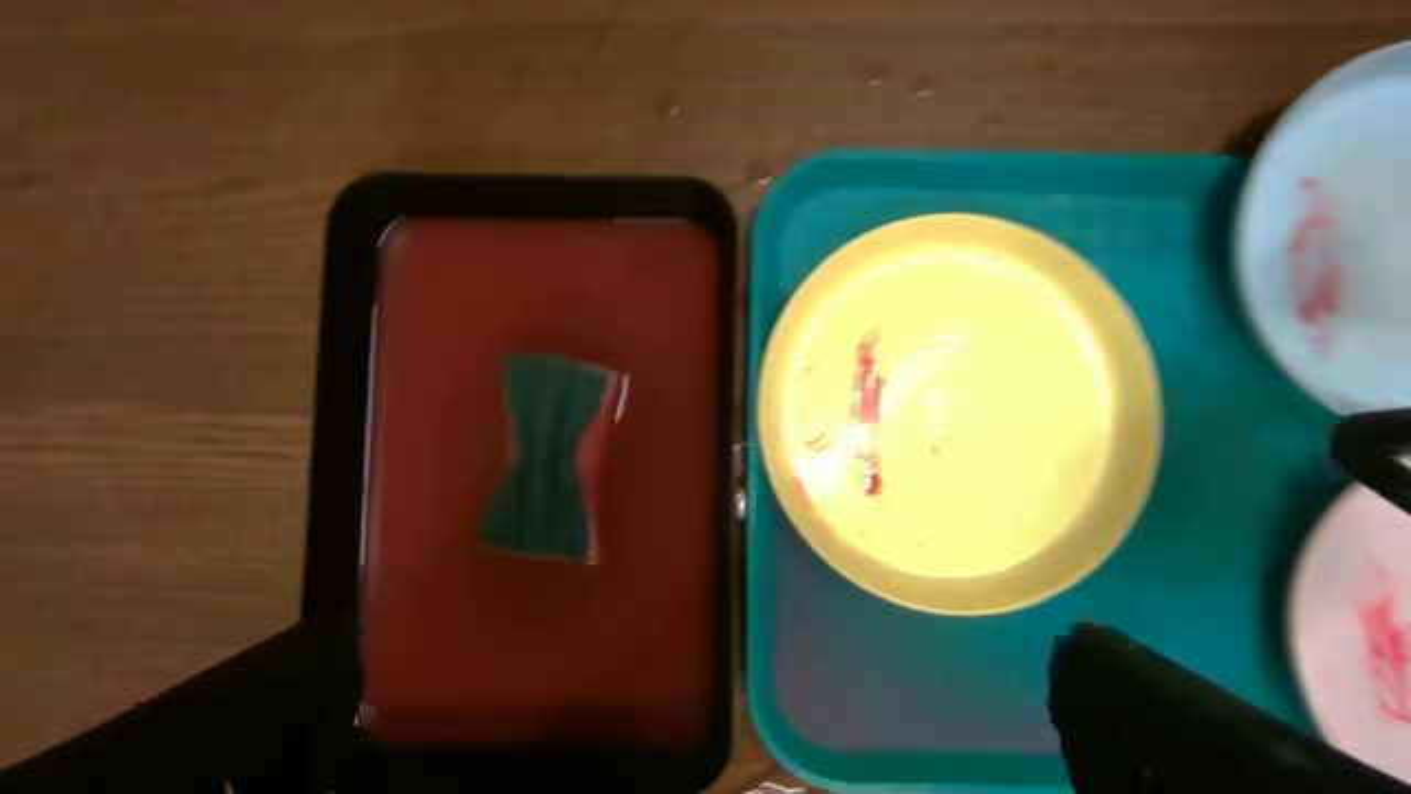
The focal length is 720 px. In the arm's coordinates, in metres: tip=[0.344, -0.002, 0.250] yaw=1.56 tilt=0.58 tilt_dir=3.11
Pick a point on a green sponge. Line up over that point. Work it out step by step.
Green sponge: pixel (547, 459)
Where the gripper would land: (697, 536)
Error right in the image: about -0.068 m
Error up in the image: about 0.034 m
Image right, in the arm's axes = (cos(yaw), sin(yaw)) = (cos(1.56), sin(1.56)) = (0.011, 1.000)
Image up, in the arm's axes = (-sin(yaw), cos(yaw)) = (-1.000, 0.011)
Move = error right * image right + error up * image up = -0.068 * (0.011, 1.000) + 0.034 * (-1.000, 0.011) = (-0.035, -0.068) m
Goal = tip + move = (0.344, -0.002) + (-0.035, -0.068) = (0.309, -0.070) m
Distance to move = sqrt((-0.035)^2 + (-0.068)^2) = 0.076 m
Lined up to begin with (within 0.02 m)? 0.076 >= 0.02, so no
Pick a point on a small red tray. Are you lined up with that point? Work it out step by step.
Small red tray: pixel (442, 640)
Where the gripper would land: (697, 536)
Error right in the image: about -0.120 m
Error up in the image: about -0.051 m
Image right, in the arm's axes = (cos(yaw), sin(yaw)) = (cos(1.56), sin(1.56)) = (0.011, 1.000)
Image up, in the arm's axes = (-sin(yaw), cos(yaw)) = (-1.000, 0.011)
Move = error right * image right + error up * image up = -0.120 * (0.011, 1.000) + (-0.051) * (-1.000, 0.011) = (0.050, -0.121) m
Goal = tip + move = (0.344, -0.002) + (0.050, -0.121) = (0.394, -0.123) m
Distance to move = sqrt(0.050^2 + (-0.121)^2) = 0.131 m
Lined up (within 0.02 m)? 0.131 >= 0.02, so no
